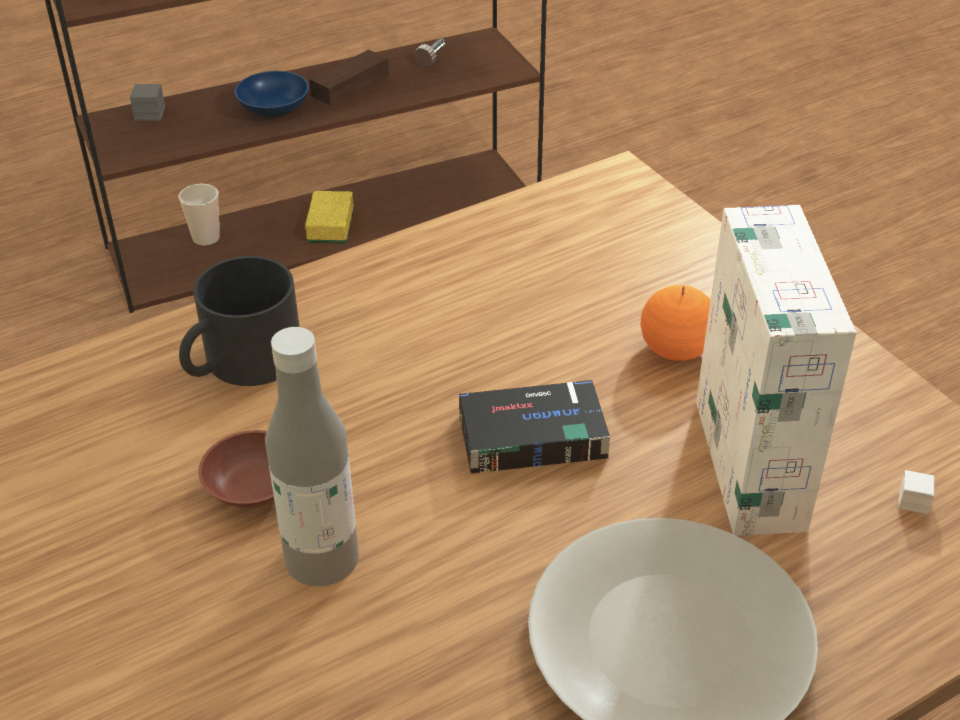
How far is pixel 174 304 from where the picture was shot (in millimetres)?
2263

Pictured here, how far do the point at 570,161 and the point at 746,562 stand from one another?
1.669 m

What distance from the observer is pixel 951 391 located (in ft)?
6.831

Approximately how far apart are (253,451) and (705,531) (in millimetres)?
392

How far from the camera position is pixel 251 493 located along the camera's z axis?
1100 mm

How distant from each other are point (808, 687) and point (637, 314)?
1.495 ft

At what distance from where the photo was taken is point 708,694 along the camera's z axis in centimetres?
94.7

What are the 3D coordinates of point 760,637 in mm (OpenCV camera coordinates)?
(213, 210, 982)

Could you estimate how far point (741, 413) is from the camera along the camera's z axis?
3.342 feet

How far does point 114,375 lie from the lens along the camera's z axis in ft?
4.004

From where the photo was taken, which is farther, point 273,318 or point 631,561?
point 273,318

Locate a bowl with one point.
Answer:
[238, 470]

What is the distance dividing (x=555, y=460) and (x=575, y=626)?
179 mm

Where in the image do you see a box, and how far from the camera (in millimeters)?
(533,426), 1125 millimeters

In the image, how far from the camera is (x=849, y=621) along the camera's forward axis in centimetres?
100.1

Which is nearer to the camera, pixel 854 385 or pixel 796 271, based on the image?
pixel 796 271

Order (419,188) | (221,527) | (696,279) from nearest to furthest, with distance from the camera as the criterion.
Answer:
(221,527)
(696,279)
(419,188)

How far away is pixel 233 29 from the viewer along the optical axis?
3034 mm

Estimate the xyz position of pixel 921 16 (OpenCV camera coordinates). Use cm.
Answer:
(104.2, -81.1, 305.9)
